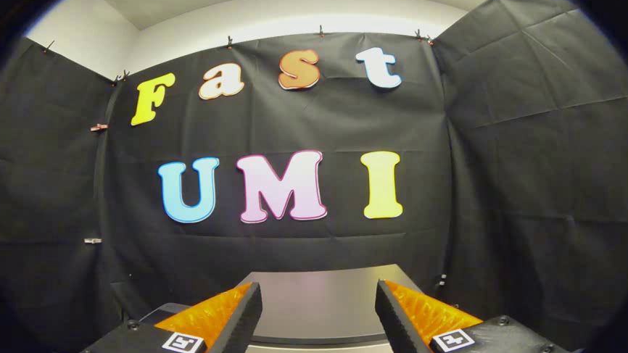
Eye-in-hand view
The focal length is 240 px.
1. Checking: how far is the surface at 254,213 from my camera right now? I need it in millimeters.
931 millimeters.
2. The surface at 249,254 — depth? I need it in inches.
35.2 inches.
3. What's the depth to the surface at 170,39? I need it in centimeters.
116.5 centimeters.
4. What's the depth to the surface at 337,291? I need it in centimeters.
39.5 centimeters.
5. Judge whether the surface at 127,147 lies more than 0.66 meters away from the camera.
Yes.
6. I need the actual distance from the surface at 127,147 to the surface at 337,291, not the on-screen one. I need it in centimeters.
132.2 centimeters.
